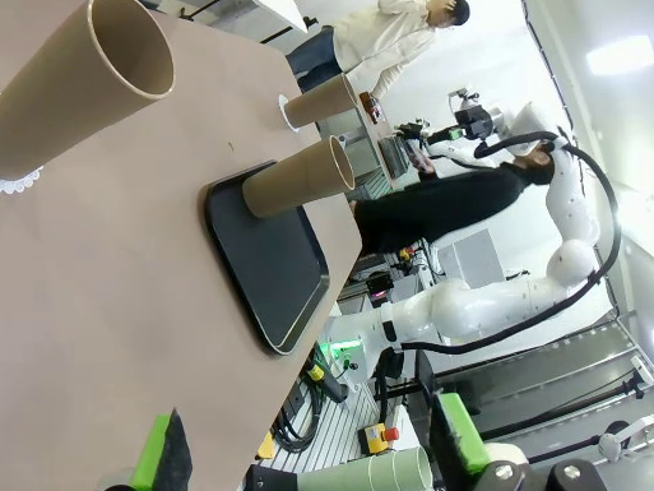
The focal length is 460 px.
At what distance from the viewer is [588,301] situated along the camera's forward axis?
133.30 inches

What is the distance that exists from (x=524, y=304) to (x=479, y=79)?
100.04 inches

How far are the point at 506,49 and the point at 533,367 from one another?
281.7 cm

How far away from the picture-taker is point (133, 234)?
43.9 centimetres

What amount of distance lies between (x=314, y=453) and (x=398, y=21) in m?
2.222

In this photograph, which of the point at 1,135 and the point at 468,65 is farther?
the point at 468,65

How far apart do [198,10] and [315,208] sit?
7.603 feet

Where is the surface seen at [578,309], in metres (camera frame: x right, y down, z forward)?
(2.071, 0.519, 3.408)

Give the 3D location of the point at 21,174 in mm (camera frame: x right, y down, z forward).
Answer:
(-240, -57, 306)

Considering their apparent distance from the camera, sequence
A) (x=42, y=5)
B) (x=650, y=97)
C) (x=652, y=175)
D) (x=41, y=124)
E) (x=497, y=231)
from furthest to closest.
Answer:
(x=497, y=231) → (x=652, y=175) → (x=650, y=97) → (x=42, y=5) → (x=41, y=124)

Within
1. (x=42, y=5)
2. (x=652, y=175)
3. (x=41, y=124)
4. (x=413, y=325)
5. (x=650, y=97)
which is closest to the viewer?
(x=41, y=124)

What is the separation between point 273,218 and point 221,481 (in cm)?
45.1

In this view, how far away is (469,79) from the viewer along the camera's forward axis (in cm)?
311.8

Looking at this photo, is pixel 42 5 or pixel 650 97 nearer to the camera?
pixel 42 5

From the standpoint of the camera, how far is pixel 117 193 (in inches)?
17.06

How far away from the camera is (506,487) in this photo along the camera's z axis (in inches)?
3.13

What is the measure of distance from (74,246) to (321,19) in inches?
120.61

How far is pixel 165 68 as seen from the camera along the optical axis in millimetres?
297

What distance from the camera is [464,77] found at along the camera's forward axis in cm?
311.4

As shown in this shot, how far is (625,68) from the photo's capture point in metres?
2.488

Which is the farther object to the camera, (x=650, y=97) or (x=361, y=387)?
(x=650, y=97)

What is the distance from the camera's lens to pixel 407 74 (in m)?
3.142

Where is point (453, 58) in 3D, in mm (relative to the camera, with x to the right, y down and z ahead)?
(911, -1340, 3053)
